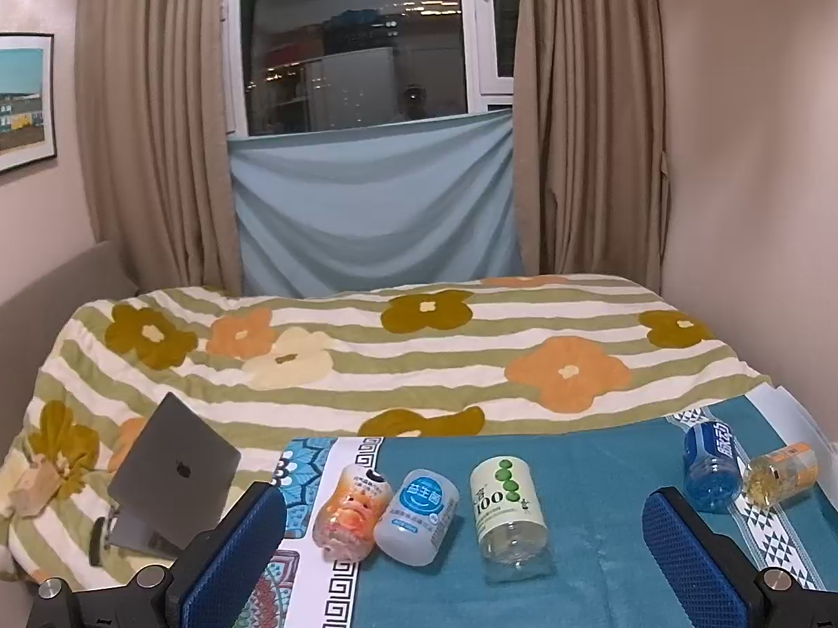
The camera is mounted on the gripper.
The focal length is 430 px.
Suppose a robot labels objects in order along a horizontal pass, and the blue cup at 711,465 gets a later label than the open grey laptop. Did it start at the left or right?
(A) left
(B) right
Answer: A
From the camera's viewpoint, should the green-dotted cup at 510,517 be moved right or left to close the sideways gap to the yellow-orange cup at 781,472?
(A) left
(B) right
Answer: B
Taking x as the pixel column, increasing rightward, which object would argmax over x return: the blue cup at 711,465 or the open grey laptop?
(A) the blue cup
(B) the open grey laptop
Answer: A
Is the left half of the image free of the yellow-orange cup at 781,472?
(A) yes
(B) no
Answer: A
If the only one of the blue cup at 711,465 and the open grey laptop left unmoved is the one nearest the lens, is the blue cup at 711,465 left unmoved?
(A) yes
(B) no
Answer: A
